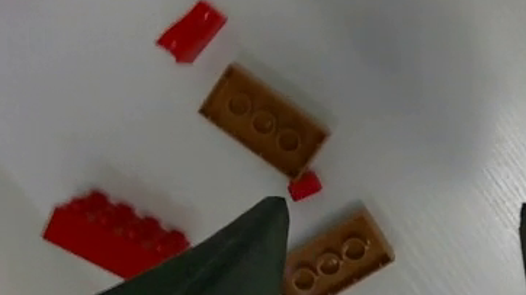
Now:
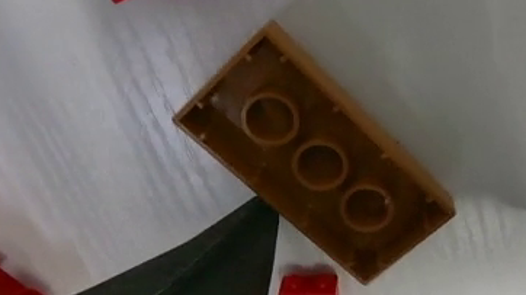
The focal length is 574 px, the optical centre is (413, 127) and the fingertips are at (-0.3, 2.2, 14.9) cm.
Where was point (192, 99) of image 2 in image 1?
[205, 101]
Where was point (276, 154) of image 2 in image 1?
[244, 122]
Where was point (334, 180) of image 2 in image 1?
[271, 130]
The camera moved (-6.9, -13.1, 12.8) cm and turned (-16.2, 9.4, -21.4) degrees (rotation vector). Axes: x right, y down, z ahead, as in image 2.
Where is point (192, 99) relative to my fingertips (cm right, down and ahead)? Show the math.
Match in image 1: (205, 101)
Lens distortion: small
Corrected for the turn = (205, 101) rotated by (16.2, -9.4, 21.4) degrees = (132, -182)
Shift in y = -182 - 99 = -281 px
Pixels from centre = -182 - 127 = -309 px
Depth = (focal length * move down - pixels from centre * move ahead) / shift = (574 * (-13.1) - (-309) * 12.8) / (-281) = (-7519.4 - (-3955.2)) / (-281) = -3564.2 / (-281) = 12.7 cm
Right of the camera = (x - centre x) * depth / focal length = (192 - 413) * 12.7 / 574 = -4.9 cm
Down from the camera = (y - centre y) * depth / focal length = (99 - 127) * 12.7 / 574 = -0.6 cm
Offset = (right, down, depth) - fingertips = (-4.9, -0.6, 12.7) - (-0.3, 2.2, 14.9) = (-4.6, -2.8, -2.2) cm
Would closing now pinch that exact spot? no
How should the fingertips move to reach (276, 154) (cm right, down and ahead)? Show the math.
Match in image 1: (244, 122)
Lens distortion: small
Corrected for the turn = (244, 122) rotated by (16.2, -9.4, 21.4) degrees = (171, -138)
Shift in y = -138 - 154 = -292 px
Pixels from centre = -138 - 127 = -265 px
Depth = (focal length * move down - pixels from centre * move ahead) / shift = (574 * (-13.1) - (-265) * 12.8) / (-292) = (-7519.4 - (-3392)) / (-292) = -4127.4 / (-292) = 14.1 cm
Right of the camera = (x - centre x) * depth / focal length = (276 - 413) * 14.1 / 574 = -3.4 cm
Down from the camera = (y - centre y) * depth / focal length = (154 - 127) * 14.1 / 574 = 0.7 cm
Offset = (right, down, depth) - fingertips = (-3.4, 0.7, 14.1) - (-0.3, 2.2, 14.9) = (-3.1, -1.5, -0.8) cm
Would closing now pinch that exact spot? maybe
